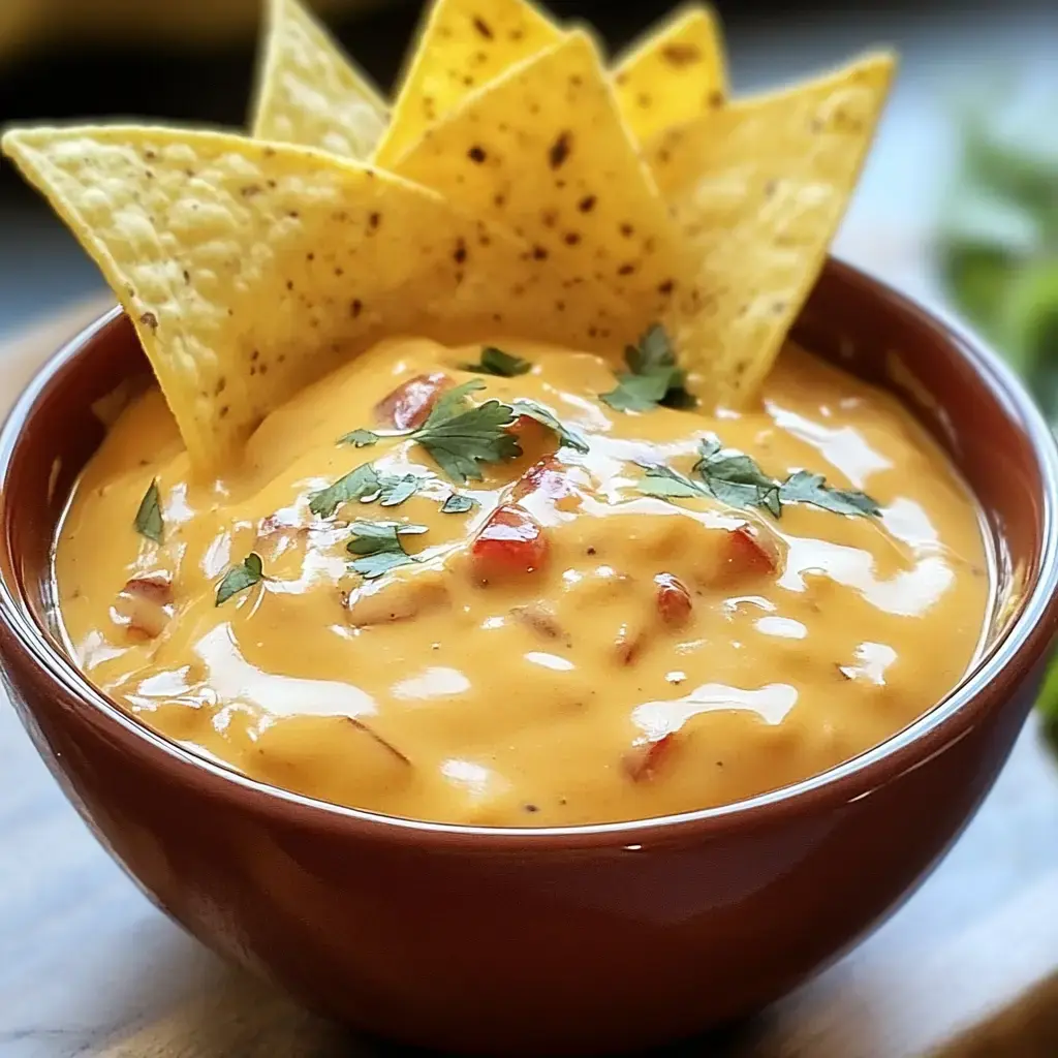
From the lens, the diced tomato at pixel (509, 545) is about 26 centimetres away.
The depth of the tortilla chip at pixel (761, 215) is 32 centimetres.
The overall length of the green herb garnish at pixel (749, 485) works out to 3 centimetres.
